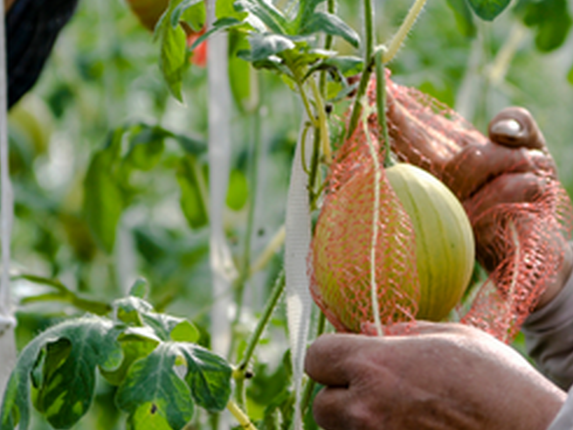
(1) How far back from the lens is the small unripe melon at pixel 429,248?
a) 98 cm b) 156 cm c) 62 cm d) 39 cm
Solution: a)
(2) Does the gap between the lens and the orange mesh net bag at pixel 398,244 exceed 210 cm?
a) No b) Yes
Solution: a)
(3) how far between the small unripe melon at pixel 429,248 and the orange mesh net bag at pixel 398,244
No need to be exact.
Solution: 2 cm
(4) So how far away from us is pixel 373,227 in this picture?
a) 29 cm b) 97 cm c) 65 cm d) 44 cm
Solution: b)
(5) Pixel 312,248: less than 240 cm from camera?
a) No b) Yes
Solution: b)
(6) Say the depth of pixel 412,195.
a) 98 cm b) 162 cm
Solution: a)
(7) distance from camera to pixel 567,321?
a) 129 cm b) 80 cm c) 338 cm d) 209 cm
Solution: a)
